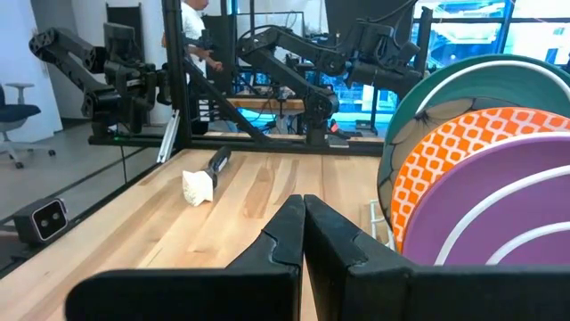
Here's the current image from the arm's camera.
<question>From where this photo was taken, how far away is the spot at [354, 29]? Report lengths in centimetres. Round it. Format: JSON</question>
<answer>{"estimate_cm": 64}</answer>
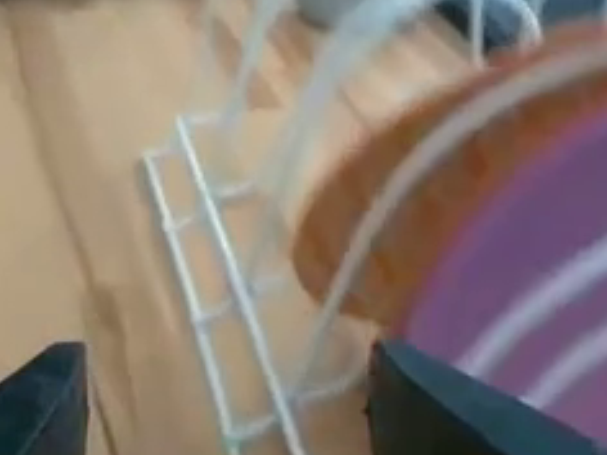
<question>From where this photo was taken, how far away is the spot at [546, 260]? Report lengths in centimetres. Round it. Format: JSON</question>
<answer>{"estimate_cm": 27}</answer>
